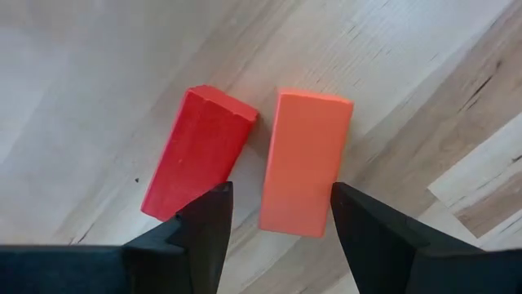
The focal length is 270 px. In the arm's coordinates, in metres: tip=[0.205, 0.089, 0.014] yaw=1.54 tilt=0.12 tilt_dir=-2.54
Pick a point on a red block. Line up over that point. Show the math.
Red block: at (216, 118)
Spot straight below the gripper: (287, 195)
Gap right in the picture ~ -0.028 m
Gap up in the picture ~ 0.032 m
Picture right, in the arm's axes = (cos(yaw), sin(yaw)) = (cos(1.54), sin(1.54)) = (0.031, 1.000)
Picture up, in the arm's axes = (-sin(yaw), cos(yaw)) = (-1.000, 0.031)
Move = gap right * picture right + gap up * picture up = -0.028 * (0.031, 1.000) + 0.032 * (-1.000, 0.031) = (-0.033, -0.027) m
Target = tip + move = (0.205, 0.089) + (-0.033, -0.027) = (0.172, 0.062) m
Distance to move = sqrt((-0.033)**2 + (-0.027)**2) = 0.043 m
Already lined up (within 0.02 m)? 0.043 >= 0.02, so no
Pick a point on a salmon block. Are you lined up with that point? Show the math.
Salmon block: at (312, 114)
Spot straight below the gripper: (287, 195)
Gap right in the picture ~ 0.009 m
Gap up in the picture ~ 0.033 m
Picture right, in the arm's axes = (cos(yaw), sin(yaw)) = (cos(1.54), sin(1.54)) = (0.031, 1.000)
Picture up, in the arm's axes = (-sin(yaw), cos(yaw)) = (-1.000, 0.031)
Move = gap right * picture right + gap up * picture up = 0.009 * (0.031, 1.000) + 0.033 * (-1.000, 0.031) = (-0.033, 0.010) m
Target = tip + move = (0.205, 0.089) + (-0.033, 0.010) = (0.172, 0.099) m
Distance to move = sqrt((-0.033)**2 + 0.010**2) = 0.034 m
Lined up (within 0.02 m)? 0.034 >= 0.02, so no
